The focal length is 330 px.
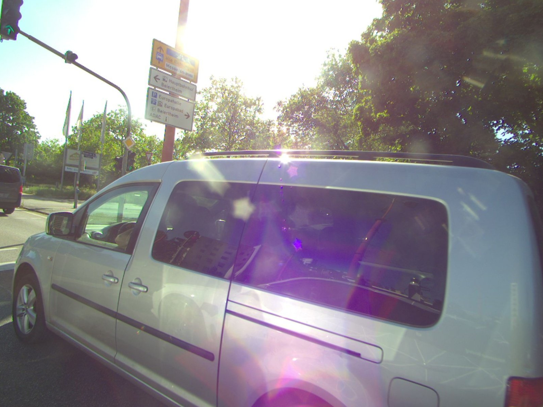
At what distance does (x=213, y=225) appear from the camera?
7.26 ft

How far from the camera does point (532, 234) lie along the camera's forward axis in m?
1.11

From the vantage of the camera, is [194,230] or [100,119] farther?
[100,119]

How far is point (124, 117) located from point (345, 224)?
44.2 metres

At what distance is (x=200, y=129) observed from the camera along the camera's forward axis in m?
34.3

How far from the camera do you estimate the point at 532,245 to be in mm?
1214

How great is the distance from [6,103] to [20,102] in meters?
1.84

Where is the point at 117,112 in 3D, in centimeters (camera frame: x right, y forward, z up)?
(-1848, 4109, 1051)

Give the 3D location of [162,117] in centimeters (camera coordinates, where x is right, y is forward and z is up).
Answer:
(-418, 1306, 315)

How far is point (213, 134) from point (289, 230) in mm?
35435

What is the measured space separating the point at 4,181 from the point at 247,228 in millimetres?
14619

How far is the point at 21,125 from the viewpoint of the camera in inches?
2189

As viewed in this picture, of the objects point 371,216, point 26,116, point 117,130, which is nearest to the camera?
point 371,216

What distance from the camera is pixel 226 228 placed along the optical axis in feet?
7.35

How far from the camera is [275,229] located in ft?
5.89

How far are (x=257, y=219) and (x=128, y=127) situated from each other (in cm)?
4180

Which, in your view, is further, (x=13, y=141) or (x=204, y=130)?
(x=13, y=141)

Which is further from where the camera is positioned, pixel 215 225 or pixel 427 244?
pixel 215 225

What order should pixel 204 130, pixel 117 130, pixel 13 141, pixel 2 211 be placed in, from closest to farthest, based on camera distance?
pixel 2 211 < pixel 204 130 < pixel 117 130 < pixel 13 141

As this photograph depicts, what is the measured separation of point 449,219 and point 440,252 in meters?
0.13

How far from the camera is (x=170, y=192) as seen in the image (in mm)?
2328

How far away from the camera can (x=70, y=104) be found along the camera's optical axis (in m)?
34.1

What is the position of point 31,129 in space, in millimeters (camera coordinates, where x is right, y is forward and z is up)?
(-40864, 58640, 12023)
